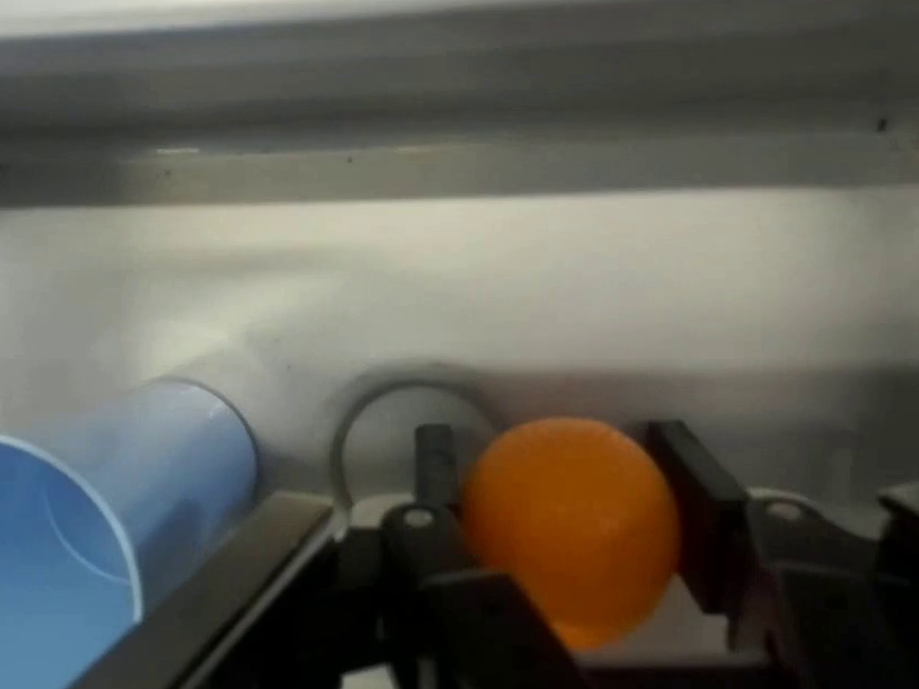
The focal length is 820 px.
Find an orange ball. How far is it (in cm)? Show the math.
Position in the image: (575, 529)
Edges: (495, 439), (659, 600)
Size in pixels = √((659 − 495)² + (600 − 439)²) = 230 px
Physical size ≈ 4.0 cm
Distance = focal length × physical size ÷ size in pixels = 820 × 4.0 ÷ 230 = 14.3 cm
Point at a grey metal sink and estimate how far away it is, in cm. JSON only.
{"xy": [489, 257], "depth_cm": 16.5}
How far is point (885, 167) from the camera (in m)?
0.15
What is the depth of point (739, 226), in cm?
15.6
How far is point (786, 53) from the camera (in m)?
0.12
